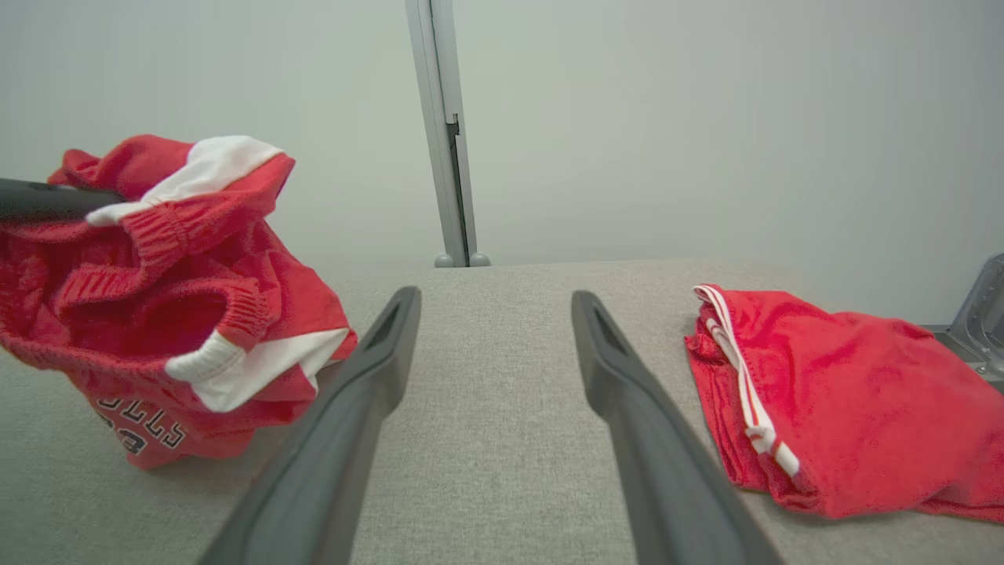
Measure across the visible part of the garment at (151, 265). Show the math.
True size ~ 16.0 cm
Endpoints: (111, 151), (219, 457)
Size in the image = sqrt((219 - 111)**2 + (457 - 151)**2) = 324 px
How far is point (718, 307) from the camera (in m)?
0.271
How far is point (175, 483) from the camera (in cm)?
22.0
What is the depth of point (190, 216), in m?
0.147
